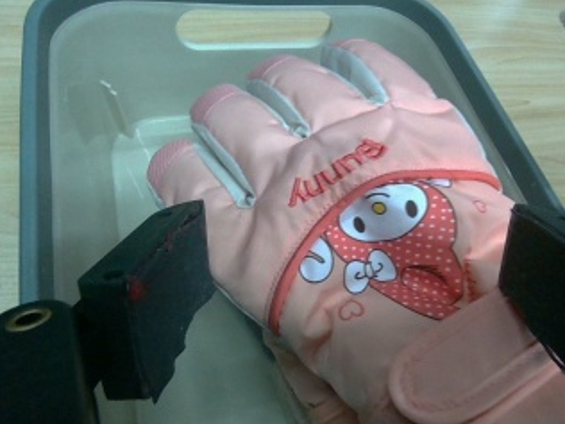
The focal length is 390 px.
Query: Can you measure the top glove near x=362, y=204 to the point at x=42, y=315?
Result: Approximately 78 mm
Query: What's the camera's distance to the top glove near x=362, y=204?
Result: Approximately 109 mm
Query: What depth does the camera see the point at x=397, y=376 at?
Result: Approximately 92 mm
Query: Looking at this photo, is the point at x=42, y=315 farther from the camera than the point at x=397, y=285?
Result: Nope
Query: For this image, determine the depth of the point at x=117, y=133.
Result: Approximately 230 mm
